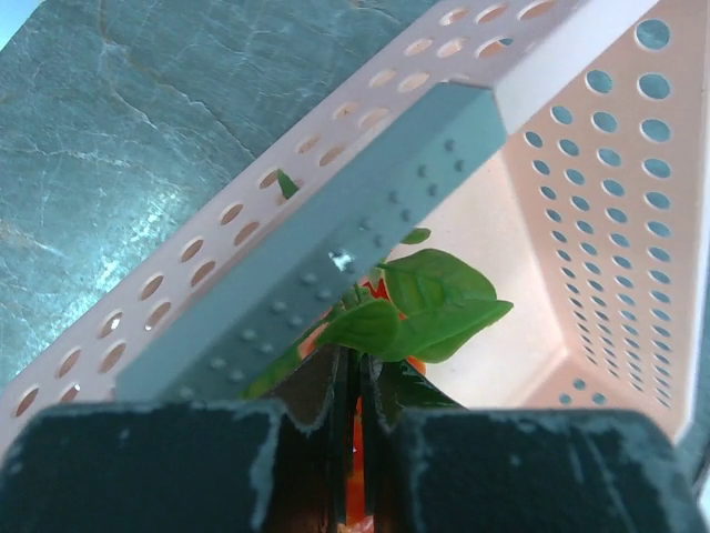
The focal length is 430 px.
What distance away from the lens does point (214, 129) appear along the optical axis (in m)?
0.221

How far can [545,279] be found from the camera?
289 millimetres

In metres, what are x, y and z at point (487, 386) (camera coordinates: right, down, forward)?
(0.087, 0.084, 0.301)

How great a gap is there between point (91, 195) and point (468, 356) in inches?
9.41

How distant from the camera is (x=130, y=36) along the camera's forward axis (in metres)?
0.204

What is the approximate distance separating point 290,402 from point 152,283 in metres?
0.099

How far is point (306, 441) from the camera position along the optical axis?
4.2 cm

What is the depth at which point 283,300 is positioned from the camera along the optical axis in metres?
0.082

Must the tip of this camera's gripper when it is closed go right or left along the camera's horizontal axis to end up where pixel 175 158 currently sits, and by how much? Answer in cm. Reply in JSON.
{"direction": "left", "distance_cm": 9.2}

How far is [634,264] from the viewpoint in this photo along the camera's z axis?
0.668ft

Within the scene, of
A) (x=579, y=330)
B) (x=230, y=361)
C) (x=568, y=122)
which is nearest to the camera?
(x=230, y=361)

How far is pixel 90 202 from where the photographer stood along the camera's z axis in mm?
211

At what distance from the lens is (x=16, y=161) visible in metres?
0.200

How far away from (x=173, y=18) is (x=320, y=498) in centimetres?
23.0

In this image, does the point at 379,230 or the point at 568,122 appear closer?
the point at 379,230

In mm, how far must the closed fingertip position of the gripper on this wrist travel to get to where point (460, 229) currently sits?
132

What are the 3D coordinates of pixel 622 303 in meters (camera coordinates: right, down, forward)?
(0.139, 0.020, 0.229)

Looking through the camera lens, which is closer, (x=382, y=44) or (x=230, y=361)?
(x=230, y=361)

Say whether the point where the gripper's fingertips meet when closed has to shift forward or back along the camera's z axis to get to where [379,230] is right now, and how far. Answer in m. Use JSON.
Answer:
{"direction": "back", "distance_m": 0.064}

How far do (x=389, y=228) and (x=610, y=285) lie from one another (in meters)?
0.192

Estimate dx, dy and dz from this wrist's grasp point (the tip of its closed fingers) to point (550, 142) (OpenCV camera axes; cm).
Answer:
(9.1, -7.7, 5.2)

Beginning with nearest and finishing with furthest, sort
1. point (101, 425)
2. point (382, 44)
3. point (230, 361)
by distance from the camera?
1. point (101, 425)
2. point (230, 361)
3. point (382, 44)

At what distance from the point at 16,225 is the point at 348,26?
19.4 cm

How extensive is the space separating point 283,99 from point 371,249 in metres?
0.171

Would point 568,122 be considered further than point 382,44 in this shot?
No

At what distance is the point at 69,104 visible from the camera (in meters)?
0.202

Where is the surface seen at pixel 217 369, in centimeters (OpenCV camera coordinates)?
(-2.7, 2.0, 8.2)
